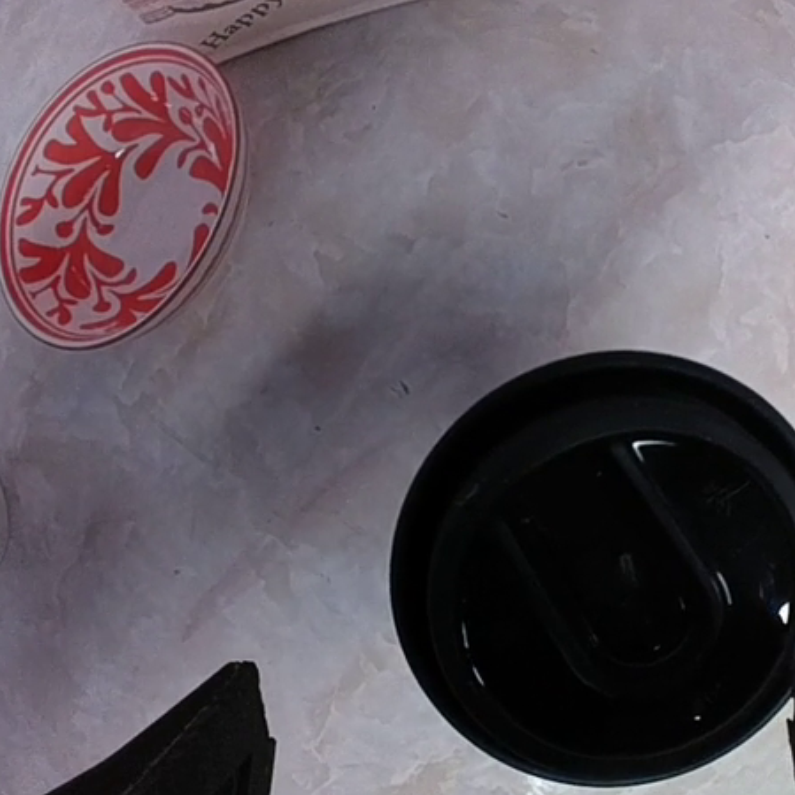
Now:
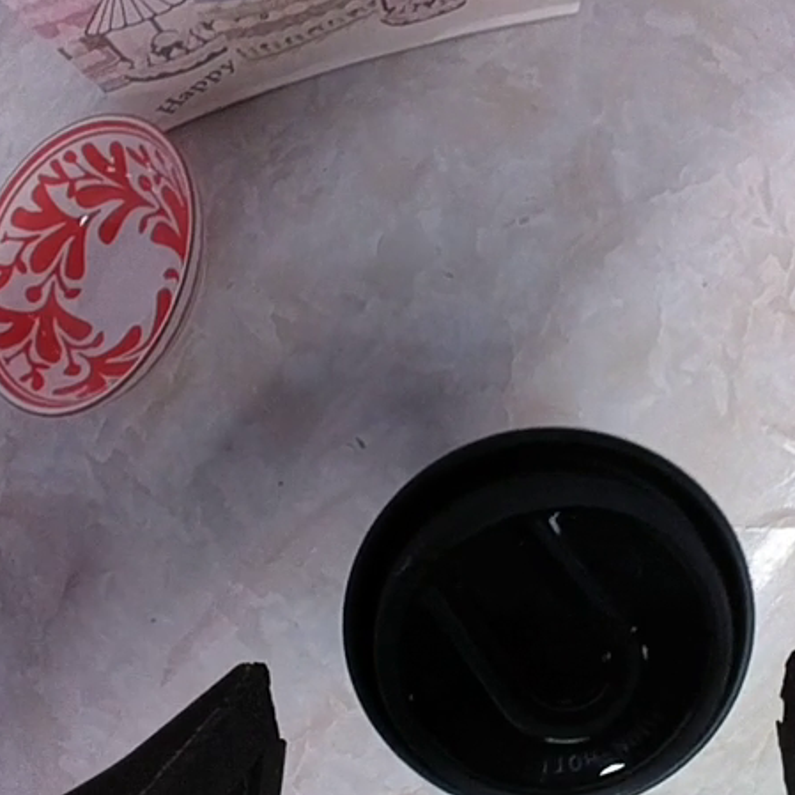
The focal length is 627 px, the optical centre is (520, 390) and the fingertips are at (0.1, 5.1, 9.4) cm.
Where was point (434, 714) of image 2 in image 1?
[491, 662]
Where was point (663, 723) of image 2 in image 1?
[748, 677]
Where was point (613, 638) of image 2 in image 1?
[696, 580]
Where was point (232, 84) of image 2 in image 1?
[280, 18]
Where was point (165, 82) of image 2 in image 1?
[210, 14]
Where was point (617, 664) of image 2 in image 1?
[696, 613]
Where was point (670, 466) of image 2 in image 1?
[757, 398]
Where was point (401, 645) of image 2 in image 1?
[458, 581]
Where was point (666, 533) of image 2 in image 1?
[757, 467]
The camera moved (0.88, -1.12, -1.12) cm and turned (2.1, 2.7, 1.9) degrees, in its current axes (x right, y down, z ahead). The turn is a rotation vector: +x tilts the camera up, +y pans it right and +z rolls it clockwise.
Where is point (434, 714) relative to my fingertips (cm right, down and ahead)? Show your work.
Match in image 1: (491, 662)
Lens distortion: too large to triangulate
Depth by eye ≈ 11.2 cm
Right of the camera ≈ -1.7 cm
Down from the camera ≈ 6.4 cm
From the fingertips = (right, down, depth) − fingertips = (-1.7, 6.4, 11.2) − (0.1, 5.1, 9.4) = (-1.8, 1.3, 1.8) cm
Between the fingers? no
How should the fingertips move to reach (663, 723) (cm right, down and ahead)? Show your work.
Match in image 1: (748, 677)
Lens distortion: too large to triangulate
Depth by eye ≈ 11.0 cm
Right of the camera ≈ 2.8 cm
Down from the camera ≈ 6.6 cm
From the fingertips = (right, down, depth) − fingertips = (2.8, 6.6, 11.0) − (0.1, 5.1, 9.4) = (2.7, 1.5, 1.6) cm
Between the fingers? no
